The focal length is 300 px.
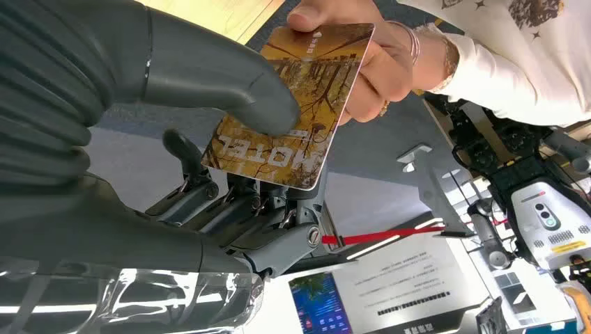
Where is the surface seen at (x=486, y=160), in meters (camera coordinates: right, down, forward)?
(1.099, -0.060, 1.699)

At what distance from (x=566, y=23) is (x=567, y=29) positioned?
0.40 inches

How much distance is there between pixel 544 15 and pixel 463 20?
136mm

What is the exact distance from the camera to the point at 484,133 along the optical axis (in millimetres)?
1750

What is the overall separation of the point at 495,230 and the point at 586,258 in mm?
369

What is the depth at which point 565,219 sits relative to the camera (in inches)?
53.39

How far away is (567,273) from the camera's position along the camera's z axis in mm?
1380

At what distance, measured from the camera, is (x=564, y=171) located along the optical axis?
4.651 ft

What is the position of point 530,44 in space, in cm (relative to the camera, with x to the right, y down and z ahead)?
(42.4, -22.7, 53.2)

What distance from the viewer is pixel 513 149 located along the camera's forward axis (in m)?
1.60

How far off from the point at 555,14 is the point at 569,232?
4.212ft

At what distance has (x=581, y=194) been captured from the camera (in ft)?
4.42

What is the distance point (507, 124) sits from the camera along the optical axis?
1.66 metres

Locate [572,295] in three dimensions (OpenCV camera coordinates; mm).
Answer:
(1201, 538, 1286)

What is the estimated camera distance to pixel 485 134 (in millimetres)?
1748

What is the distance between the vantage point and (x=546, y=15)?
0.51m

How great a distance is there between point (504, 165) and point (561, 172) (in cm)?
23.7
